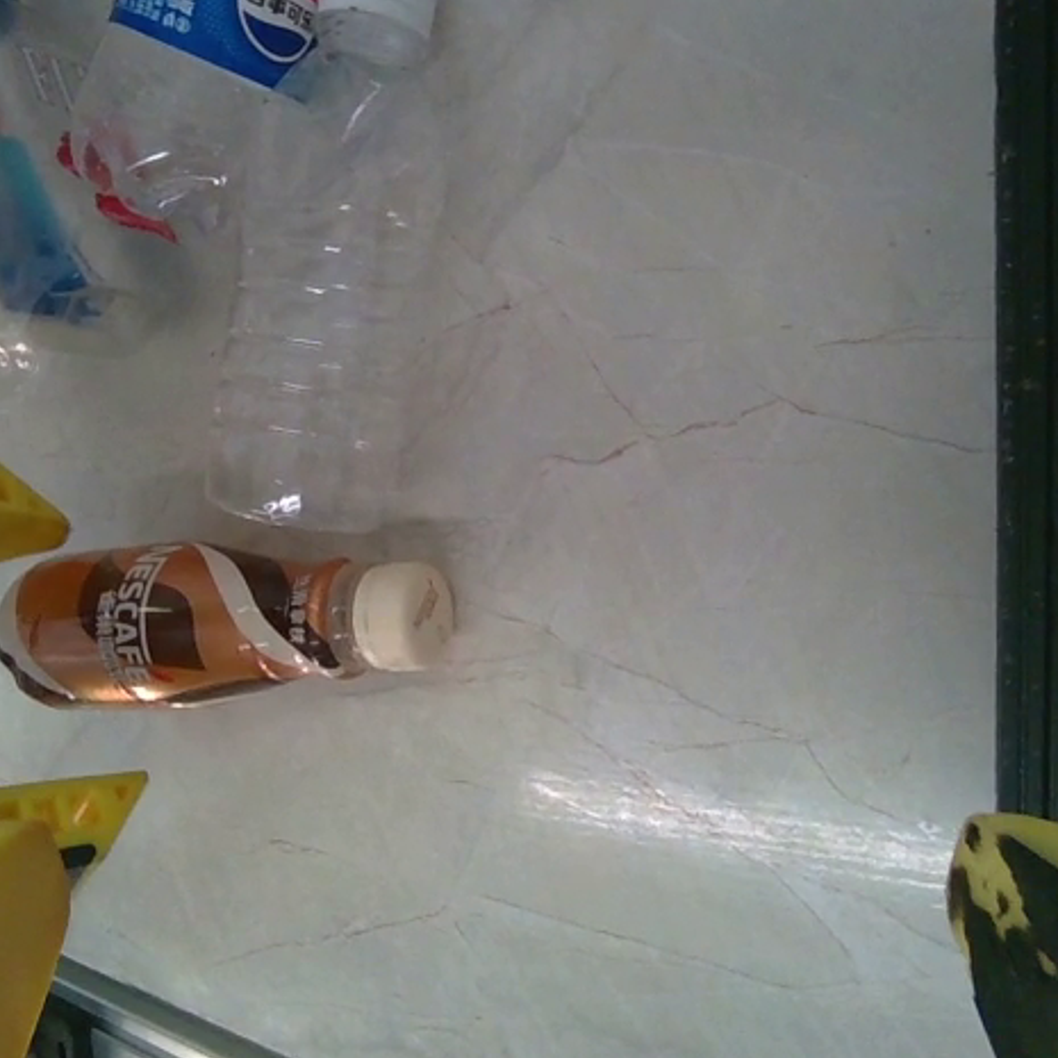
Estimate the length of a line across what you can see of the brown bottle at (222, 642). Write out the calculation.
Physical size: about 4.7 cm
Endpoints: (222, 549), (222, 697)
Size in pixels = 697 - 549 = 148 px
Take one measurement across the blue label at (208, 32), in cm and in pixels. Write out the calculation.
Physical size: about 4.6 cm
Endpoints: (142, 32), (312, 32)
Size in pixels = 312 - 142 = 170 px
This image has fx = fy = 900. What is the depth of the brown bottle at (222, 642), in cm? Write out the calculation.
Depth = focal length * physical size / size in pixels = 900 * 4.7 / 148 = 28.6 cm
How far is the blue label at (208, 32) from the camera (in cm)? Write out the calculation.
Depth = focal length * physical size / size in pixels = 900 * 4.6 / 170 = 24.4 cm
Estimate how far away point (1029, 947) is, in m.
0.080
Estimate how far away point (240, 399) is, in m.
0.247
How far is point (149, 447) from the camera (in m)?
0.355
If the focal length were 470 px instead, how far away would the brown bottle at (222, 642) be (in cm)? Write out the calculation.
Depth = focal length * physical size / size in pixels = 470 * 4.7 / 148 = 14.9 cm
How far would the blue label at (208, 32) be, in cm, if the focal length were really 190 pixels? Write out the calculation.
Depth = focal length * physical size / size in pixels = 190 * 4.6 / 170 = 5.1 cm
